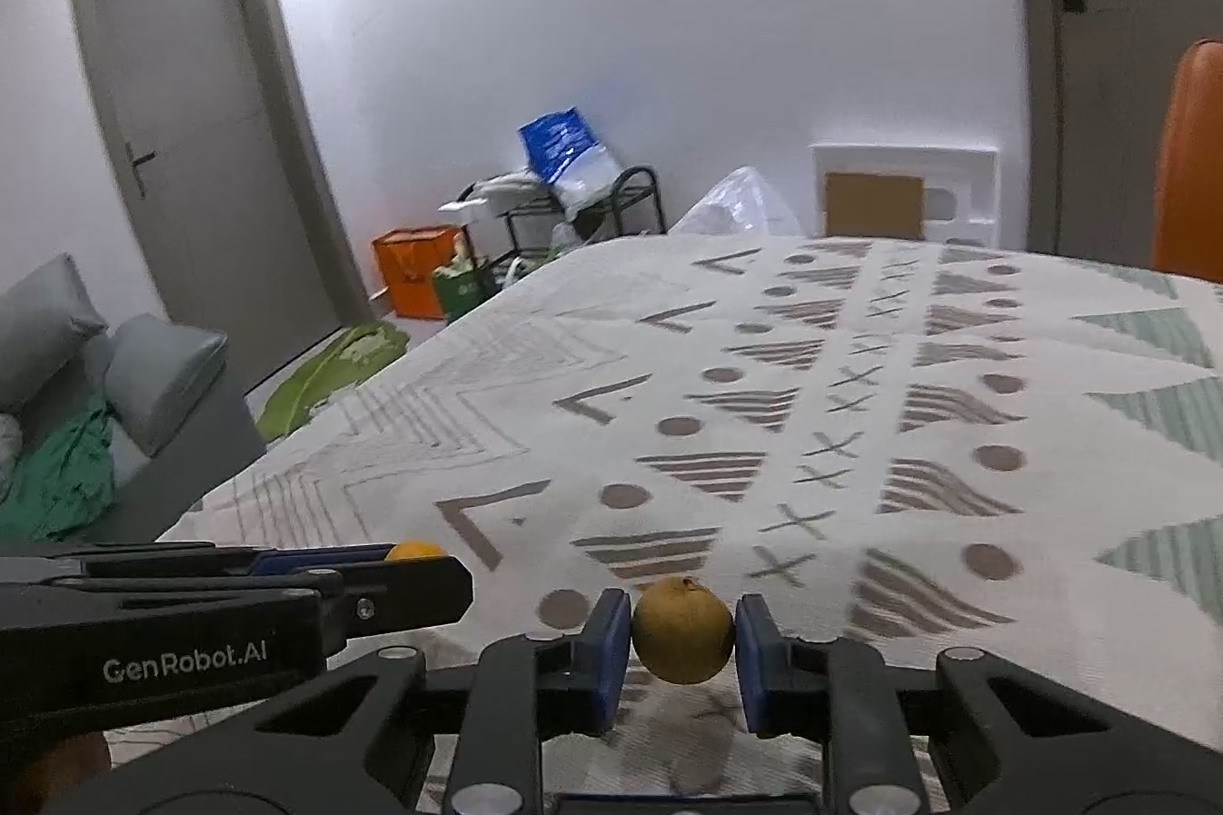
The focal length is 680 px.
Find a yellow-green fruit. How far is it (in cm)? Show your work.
Pixel: (680, 621)
Edge pixels: (682, 578), (682, 684)
Apparent span = 684 - 578 = 106 px
Physical span ≈ 2.1 cm
Distance from the camera = focal length · physical span / apparent span = 680 · 2.1 / 106 = 13.5 cm
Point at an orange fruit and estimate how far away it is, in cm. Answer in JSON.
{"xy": [432, 551], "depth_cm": 18.1}
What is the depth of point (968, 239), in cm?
148.3
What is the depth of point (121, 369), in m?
1.32
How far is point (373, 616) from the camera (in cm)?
15.0
